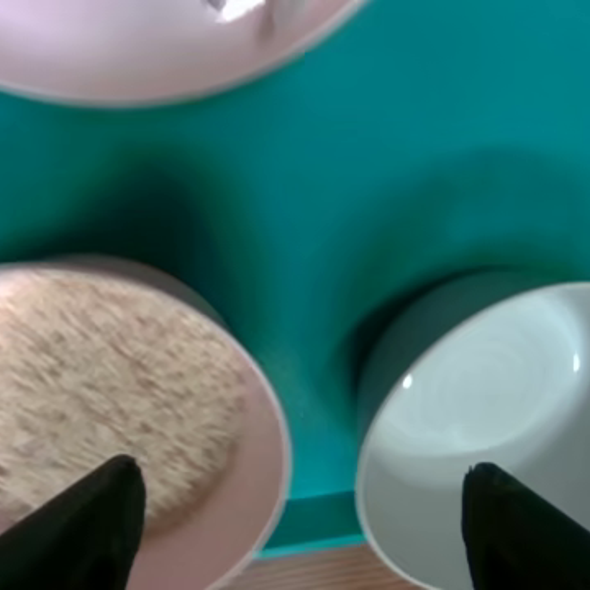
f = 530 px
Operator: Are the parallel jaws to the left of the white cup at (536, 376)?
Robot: Yes.
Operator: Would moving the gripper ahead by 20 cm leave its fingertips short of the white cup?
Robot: No.
